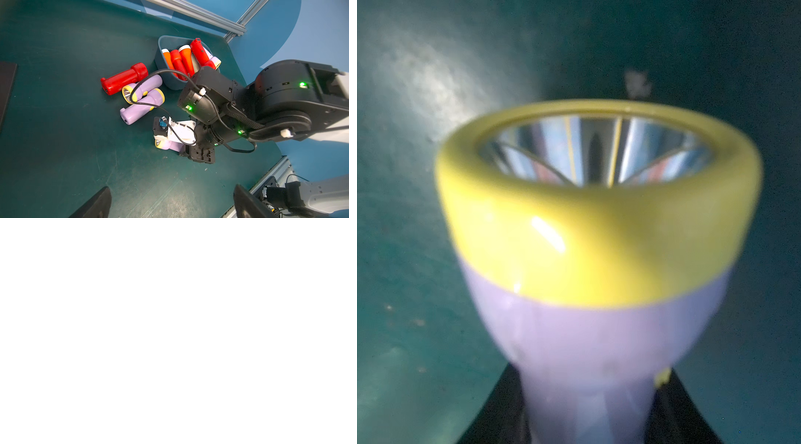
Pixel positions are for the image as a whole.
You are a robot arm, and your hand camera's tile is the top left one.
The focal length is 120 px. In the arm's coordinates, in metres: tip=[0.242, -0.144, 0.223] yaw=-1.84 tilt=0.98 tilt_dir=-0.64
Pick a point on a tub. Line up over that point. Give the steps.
Tub: at (166, 77)
Going straight down, the gripper lands at: (127, 175)
Error right in the picture ~ 0.077 m
Error up in the picture ~ 0.259 m
Picture right, in the arm's axes = (cos(yaw), sin(yaw)) = (cos(-1.84), sin(-1.84)) = (-0.266, -0.964)
Picture up, in the arm's axes = (-sin(yaw), cos(yaw)) = (0.964, -0.266)
Move = error right * picture right + error up * picture up = 0.077 * (-0.266, -0.964) + 0.259 * (0.964, -0.266) = (0.229, -0.143) m
Goal = tip + move = (0.242, -0.144) + (0.229, -0.143) = (0.471, -0.287) m
Distance to move = sqrt(0.229**2 + (-0.143)**2) = 0.270 m
Lined up to begin with (within 0.02 m)? 0.270 >= 0.02, so no
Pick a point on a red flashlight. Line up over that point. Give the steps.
Red flashlight: at (124, 78)
Going straight down, the gripper lands at: (127, 175)
Error right in the picture ~ -0.040 m
Error up in the picture ~ 0.210 m
Picture right, in the arm's axes = (cos(yaw), sin(yaw)) = (cos(-1.84), sin(-1.84)) = (-0.266, -0.964)
Picture up, in the arm's axes = (-sin(yaw), cos(yaw)) = (0.964, -0.266)
Move = error right * picture right + error up * picture up = -0.040 * (-0.266, -0.964) + 0.210 * (0.964, -0.266) = (0.213, -0.017) m
Goal = tip + move = (0.242, -0.144) + (0.213, -0.017) = (0.455, -0.161) m
Distance to move = sqrt(0.213**2 + (-0.017)**2) = 0.214 m
Lined up to begin with (within 0.02 m)? 0.214 >= 0.02, so no
